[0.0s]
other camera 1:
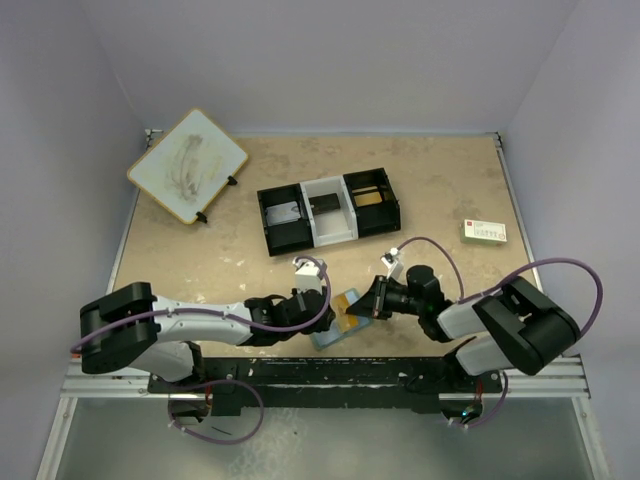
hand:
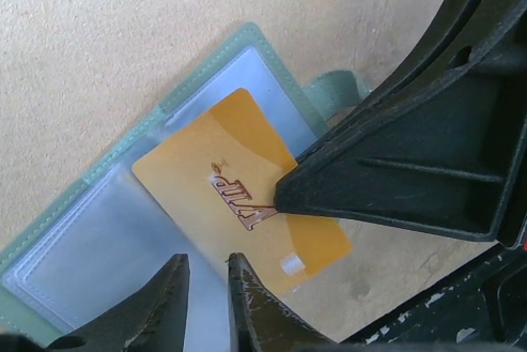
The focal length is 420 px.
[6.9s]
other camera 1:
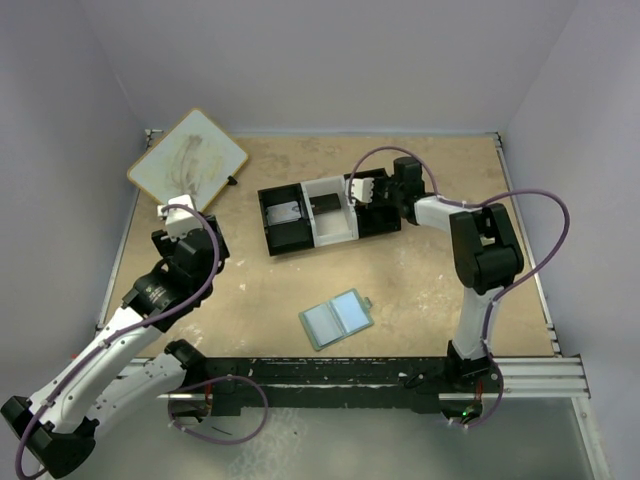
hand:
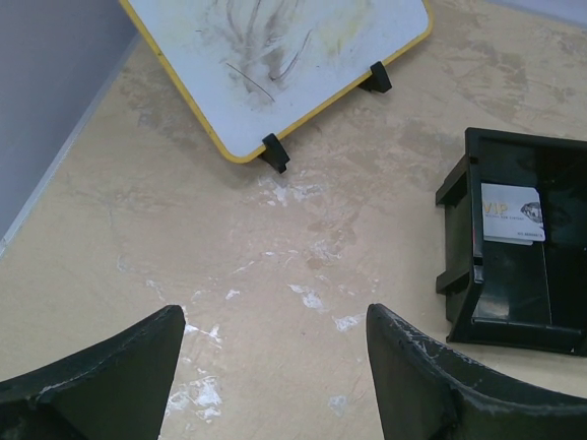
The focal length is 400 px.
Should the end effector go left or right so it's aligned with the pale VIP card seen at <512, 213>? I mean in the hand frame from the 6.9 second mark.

right

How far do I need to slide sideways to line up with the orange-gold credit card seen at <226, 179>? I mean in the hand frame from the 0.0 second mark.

right: 0.6 cm

